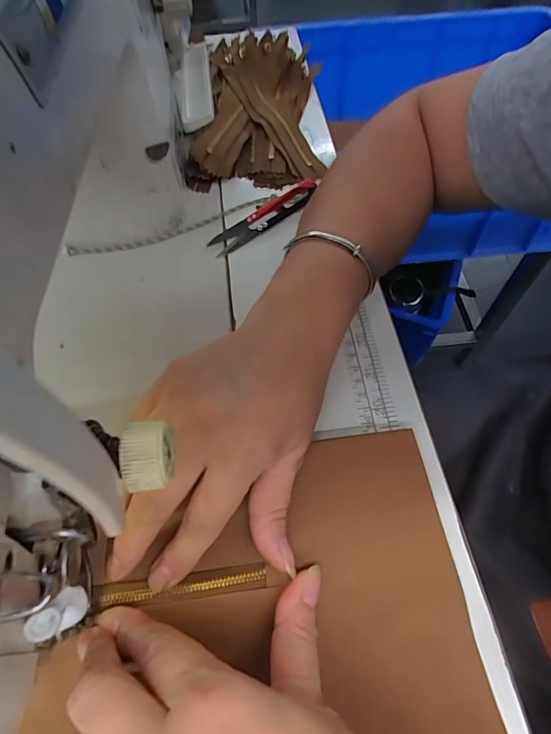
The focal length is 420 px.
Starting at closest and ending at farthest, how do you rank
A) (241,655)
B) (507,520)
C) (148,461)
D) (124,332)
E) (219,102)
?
(148,461)
(241,655)
(124,332)
(507,520)
(219,102)

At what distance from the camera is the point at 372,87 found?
697mm

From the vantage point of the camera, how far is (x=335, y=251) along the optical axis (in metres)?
0.26

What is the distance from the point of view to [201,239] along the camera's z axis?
13.61 inches

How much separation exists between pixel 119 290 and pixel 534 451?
37.8cm

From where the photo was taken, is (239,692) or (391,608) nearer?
(239,692)

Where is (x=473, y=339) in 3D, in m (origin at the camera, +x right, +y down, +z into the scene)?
(0.470, -0.065, 1.007)

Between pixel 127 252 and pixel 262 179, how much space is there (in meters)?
0.14

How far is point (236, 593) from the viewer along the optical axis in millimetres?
215

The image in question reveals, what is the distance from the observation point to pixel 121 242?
1.111 ft

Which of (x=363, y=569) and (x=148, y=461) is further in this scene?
(x=363, y=569)

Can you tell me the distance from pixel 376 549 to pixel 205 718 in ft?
0.37

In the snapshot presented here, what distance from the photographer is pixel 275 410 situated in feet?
0.66

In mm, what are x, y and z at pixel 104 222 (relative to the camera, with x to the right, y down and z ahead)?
(-128, -109, 319)

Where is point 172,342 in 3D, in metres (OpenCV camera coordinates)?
(-0.075, -0.018, 0.310)

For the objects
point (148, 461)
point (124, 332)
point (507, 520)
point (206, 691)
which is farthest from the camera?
point (507, 520)

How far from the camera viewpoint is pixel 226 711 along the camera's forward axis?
142mm

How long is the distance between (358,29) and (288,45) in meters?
0.27

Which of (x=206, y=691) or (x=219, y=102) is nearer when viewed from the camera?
(x=206, y=691)

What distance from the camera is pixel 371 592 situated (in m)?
0.21

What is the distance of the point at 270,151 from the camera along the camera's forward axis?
1.268 ft

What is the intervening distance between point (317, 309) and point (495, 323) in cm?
86.5
